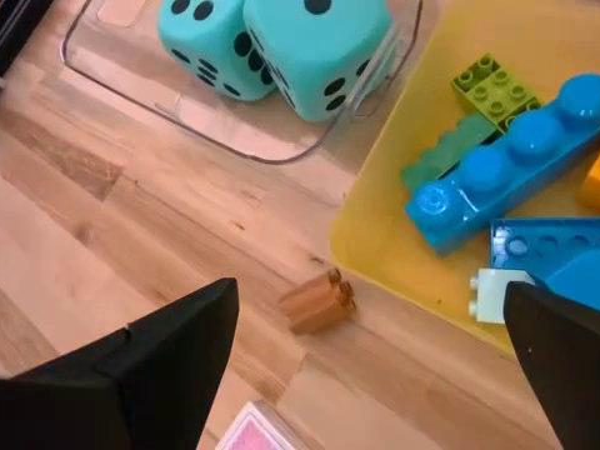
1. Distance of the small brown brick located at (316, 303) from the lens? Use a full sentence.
Looking through the camera, the small brown brick located at (316, 303) is about 10.4 in away.
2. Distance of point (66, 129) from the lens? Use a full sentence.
Looking through the camera, point (66, 129) is about 18.8 in away.
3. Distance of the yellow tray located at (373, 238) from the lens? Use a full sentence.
Looking through the camera, the yellow tray located at (373, 238) is about 10.6 in away.
